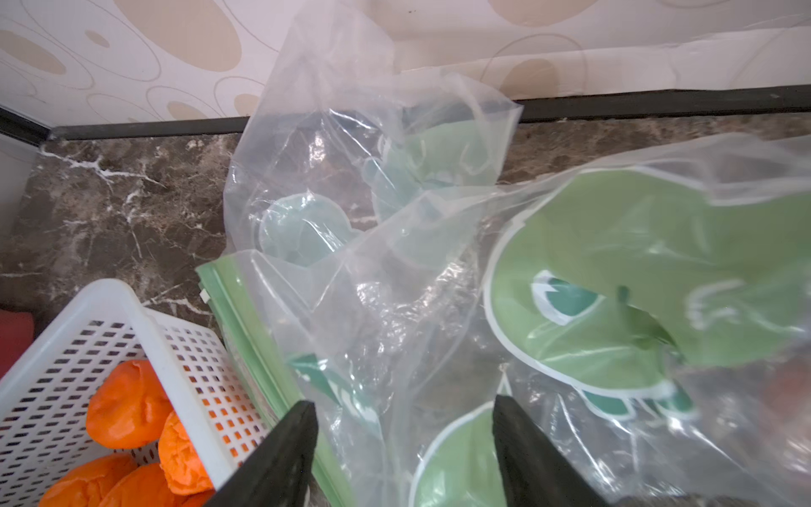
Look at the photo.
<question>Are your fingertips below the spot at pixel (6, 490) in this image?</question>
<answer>No.</answer>
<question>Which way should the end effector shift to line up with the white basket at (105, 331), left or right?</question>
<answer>Left.</answer>
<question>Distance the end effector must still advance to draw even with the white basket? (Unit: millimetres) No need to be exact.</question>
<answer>123 millimeters.</answer>
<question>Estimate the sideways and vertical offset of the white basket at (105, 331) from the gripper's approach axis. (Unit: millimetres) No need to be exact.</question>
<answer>Left by 257 millimeters; down by 77 millimeters.</answer>
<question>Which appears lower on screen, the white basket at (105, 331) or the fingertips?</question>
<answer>The fingertips.</answer>
